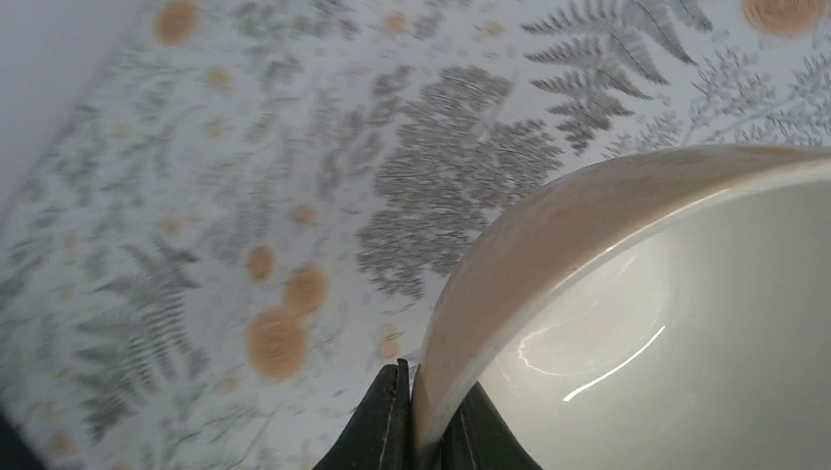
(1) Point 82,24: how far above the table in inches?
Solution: 1.2 in
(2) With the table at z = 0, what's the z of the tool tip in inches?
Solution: 6.4 in
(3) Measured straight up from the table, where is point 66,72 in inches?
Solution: 0.8 in
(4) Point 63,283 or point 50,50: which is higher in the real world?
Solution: point 50,50
